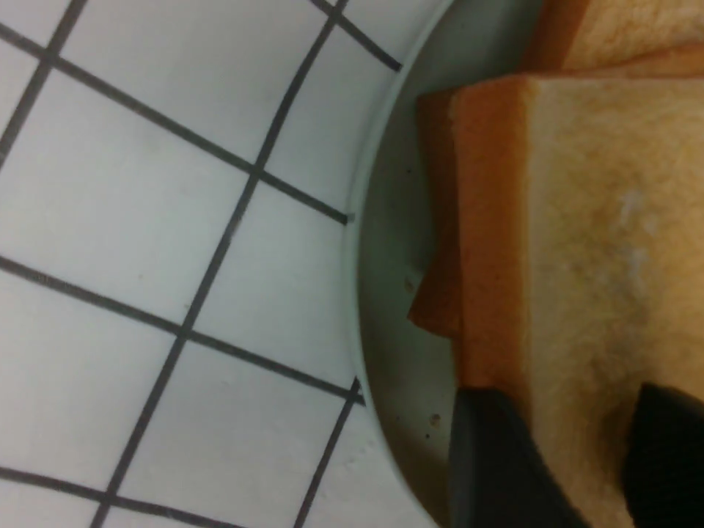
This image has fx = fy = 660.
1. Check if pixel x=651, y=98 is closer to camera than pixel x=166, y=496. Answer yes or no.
yes
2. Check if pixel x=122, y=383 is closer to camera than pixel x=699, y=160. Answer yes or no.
no
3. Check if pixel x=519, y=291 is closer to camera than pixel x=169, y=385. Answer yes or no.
yes
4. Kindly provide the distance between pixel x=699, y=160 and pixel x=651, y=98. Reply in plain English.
They're about 1.4 cm apart.
